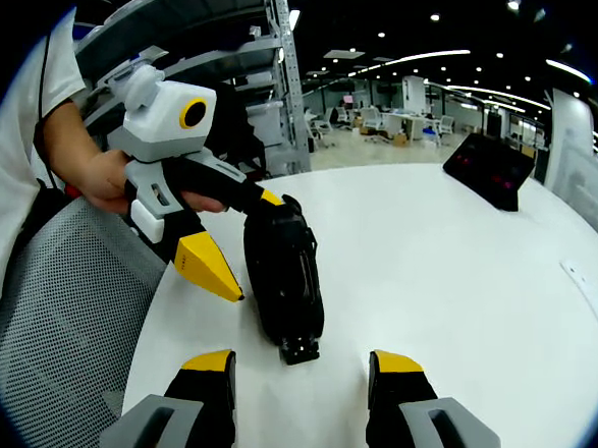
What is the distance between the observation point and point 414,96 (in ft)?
14.48

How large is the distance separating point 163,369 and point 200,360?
0.360 ft

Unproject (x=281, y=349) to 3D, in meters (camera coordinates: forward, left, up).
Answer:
(0.141, 0.013, -0.093)

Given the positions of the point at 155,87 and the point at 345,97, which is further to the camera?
the point at 345,97

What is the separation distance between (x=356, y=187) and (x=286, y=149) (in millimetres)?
819

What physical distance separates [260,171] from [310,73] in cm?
555.2

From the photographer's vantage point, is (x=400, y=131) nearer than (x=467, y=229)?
No

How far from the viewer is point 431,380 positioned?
0.10 m

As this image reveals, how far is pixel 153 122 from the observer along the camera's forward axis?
0.11 metres

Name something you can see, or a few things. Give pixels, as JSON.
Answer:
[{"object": "grey mesh chair", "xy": [65, 323]}]

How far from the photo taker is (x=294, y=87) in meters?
0.81

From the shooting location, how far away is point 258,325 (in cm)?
17.4

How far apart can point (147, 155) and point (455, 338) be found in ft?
0.92

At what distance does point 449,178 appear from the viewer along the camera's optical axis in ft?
1.37

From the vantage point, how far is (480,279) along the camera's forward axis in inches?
6.60

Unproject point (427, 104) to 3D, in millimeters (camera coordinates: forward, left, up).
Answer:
(4392, -3380, 3318)

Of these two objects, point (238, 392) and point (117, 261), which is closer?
point (238, 392)

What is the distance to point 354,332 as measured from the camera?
157mm
